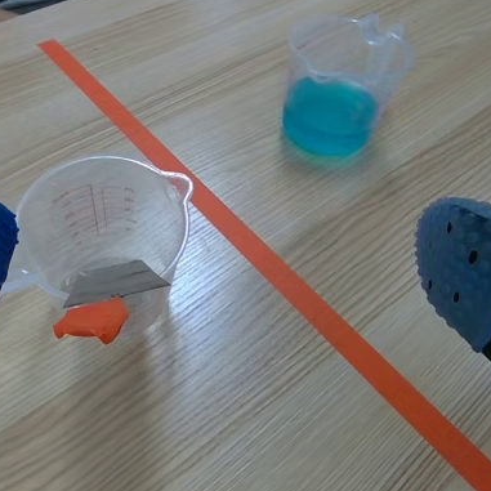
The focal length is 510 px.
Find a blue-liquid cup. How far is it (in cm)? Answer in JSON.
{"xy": [348, 63], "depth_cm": 43.6}
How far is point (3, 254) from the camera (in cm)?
10.9
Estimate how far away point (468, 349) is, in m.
0.320
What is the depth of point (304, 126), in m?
0.409
